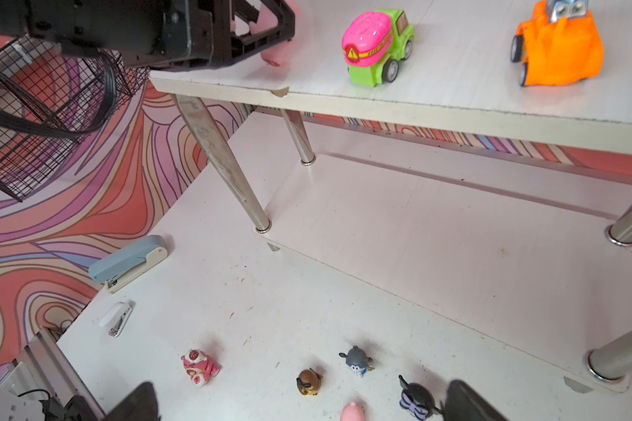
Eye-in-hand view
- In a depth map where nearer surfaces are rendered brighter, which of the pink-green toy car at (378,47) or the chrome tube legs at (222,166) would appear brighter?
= the pink-green toy car
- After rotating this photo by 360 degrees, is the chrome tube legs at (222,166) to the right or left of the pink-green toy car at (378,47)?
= left
